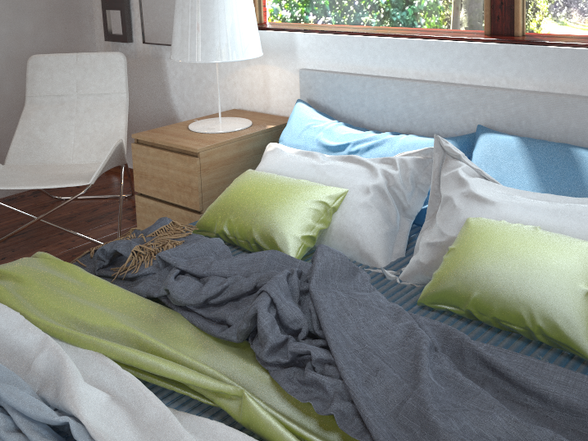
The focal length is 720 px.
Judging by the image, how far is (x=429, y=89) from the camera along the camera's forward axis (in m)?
2.71

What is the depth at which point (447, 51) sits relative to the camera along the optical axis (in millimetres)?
2643

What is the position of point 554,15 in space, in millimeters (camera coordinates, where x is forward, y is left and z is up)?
(2462, -940, 719)

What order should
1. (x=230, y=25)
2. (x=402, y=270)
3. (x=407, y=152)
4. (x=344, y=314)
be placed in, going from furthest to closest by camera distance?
(x=230, y=25) → (x=407, y=152) → (x=402, y=270) → (x=344, y=314)

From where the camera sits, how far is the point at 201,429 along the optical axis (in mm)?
1520

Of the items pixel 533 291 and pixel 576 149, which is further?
pixel 576 149

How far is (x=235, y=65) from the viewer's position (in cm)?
344

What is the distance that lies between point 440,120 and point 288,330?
134cm

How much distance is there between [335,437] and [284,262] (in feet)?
2.03

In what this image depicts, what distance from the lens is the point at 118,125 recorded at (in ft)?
11.6

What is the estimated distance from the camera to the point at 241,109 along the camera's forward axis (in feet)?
11.5

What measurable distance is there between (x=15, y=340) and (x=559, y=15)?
1995 millimetres

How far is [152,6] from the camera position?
3688mm

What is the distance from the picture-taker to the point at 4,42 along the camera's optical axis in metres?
3.77

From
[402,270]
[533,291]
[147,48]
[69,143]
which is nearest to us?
[533,291]

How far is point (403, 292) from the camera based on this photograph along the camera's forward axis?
209cm

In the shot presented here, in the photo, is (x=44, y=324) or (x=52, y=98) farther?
(x=52, y=98)

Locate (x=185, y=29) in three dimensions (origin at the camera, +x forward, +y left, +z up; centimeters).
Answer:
(286, 45, 77)

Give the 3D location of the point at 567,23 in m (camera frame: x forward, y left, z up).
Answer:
(2.44, -0.97, 0.69)

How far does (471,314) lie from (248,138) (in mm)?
1396

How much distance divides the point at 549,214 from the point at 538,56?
0.73m

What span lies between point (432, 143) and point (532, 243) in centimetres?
81

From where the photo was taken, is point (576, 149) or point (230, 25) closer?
point (576, 149)
